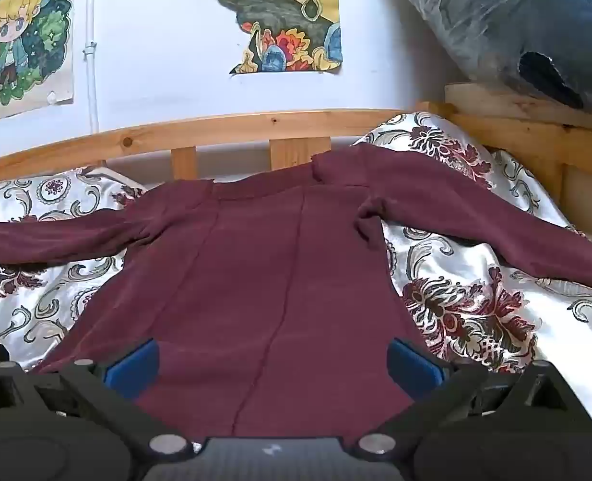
Now determine: the spot at x=15, y=74 or the spot at x=518, y=90, which is farther from the camera?
=> In this photo, of the spot at x=15, y=74 and the spot at x=518, y=90, the more distant one is the spot at x=15, y=74.
What's the z-distance of the spot at x=272, y=147 from the camera? (Unit: cm)
=> The camera sees the spot at x=272, y=147 at a depth of 66.1 centimetres.
Checking: how far is the spot at x=279, y=328 from my camera right now? (Unit: cm)
=> The spot at x=279, y=328 is at a depth of 32.4 centimetres.
Which lies at the greater depth: the spot at x=509, y=175 or the spot at x=391, y=258?
=> Between the spot at x=509, y=175 and the spot at x=391, y=258, the object deeper in the scene is the spot at x=509, y=175.
Tell me how far into the scene the spot at x=130, y=219 sits, measured from the camera. (Unit: cm)
=> The distance from the camera to the spot at x=130, y=219 is 54.5 centimetres.
So how far is the spot at x=130, y=219 from the spot at x=272, y=147? (Unit: cm)
=> A straight line from the spot at x=130, y=219 to the spot at x=272, y=147 would be 29.3 centimetres long.
